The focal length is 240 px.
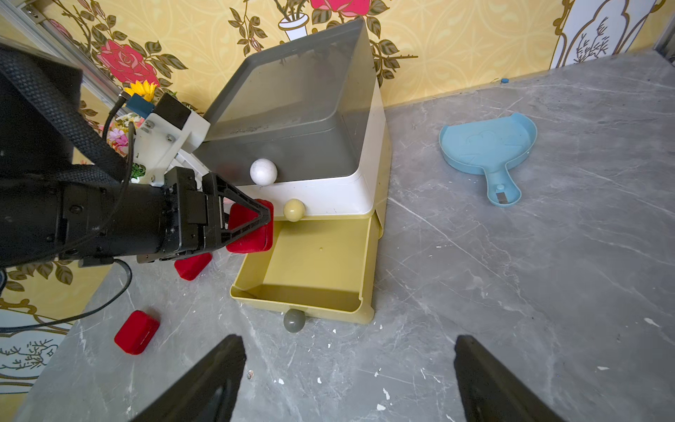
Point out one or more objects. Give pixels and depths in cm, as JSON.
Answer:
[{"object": "white tier", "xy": [329, 193], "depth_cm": 29.6}, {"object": "dark grey tier", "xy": [303, 109], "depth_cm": 24.8}]

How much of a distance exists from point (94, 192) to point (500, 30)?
2.046 feet

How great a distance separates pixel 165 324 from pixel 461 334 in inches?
18.73

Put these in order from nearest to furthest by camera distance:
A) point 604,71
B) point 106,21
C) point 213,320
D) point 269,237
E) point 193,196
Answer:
1. point 193,196
2. point 269,237
3. point 213,320
4. point 604,71
5. point 106,21

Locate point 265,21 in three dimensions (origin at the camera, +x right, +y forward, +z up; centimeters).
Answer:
(-15.9, 48.2, 36.2)

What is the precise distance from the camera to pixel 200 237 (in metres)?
0.205

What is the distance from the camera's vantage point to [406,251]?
0.352m

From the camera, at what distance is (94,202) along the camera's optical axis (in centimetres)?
16.6

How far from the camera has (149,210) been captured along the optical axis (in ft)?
0.631

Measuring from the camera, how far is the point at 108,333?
452 millimetres

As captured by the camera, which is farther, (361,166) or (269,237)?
(269,237)

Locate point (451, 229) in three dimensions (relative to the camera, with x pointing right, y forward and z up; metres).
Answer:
(0.160, 0.350, -0.023)

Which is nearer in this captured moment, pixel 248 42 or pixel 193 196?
pixel 193 196

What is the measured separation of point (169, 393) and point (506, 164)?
42.3cm

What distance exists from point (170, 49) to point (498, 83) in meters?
0.732

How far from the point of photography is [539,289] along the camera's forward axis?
0.278m

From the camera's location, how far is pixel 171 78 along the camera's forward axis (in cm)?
60.1

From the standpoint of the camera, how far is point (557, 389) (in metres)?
0.230
